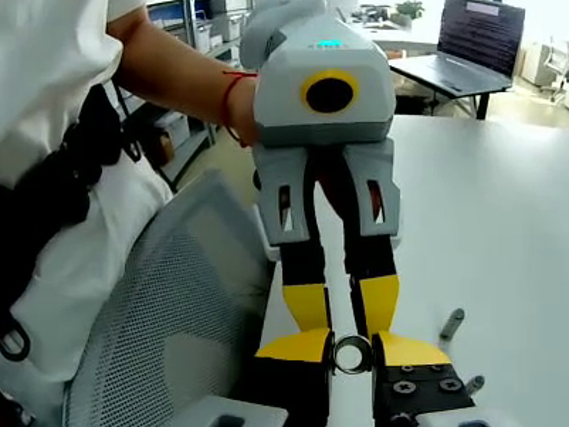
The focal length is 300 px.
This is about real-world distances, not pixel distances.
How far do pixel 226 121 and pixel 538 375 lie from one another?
0.441 metres

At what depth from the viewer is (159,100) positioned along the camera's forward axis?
0.292m

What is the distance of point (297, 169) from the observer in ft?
0.557

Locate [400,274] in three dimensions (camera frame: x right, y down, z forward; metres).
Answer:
(0.154, 0.085, 0.381)

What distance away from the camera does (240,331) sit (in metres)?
0.368

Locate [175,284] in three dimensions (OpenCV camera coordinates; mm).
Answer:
(-125, 80, 320)

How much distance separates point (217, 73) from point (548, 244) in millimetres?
535

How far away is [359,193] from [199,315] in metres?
0.257

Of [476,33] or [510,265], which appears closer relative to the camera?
[510,265]

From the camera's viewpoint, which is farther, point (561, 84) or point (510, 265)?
point (561, 84)

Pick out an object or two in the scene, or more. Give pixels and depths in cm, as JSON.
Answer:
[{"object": "pin", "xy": [450, 322], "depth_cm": 27.7}]

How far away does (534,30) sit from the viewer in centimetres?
256.6

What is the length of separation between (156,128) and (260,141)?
1.793 metres

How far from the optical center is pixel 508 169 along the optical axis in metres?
0.513

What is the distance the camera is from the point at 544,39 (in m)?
2.549

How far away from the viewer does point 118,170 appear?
246 mm

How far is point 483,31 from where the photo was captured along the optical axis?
640 millimetres

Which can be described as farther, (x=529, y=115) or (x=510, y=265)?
(x=529, y=115)
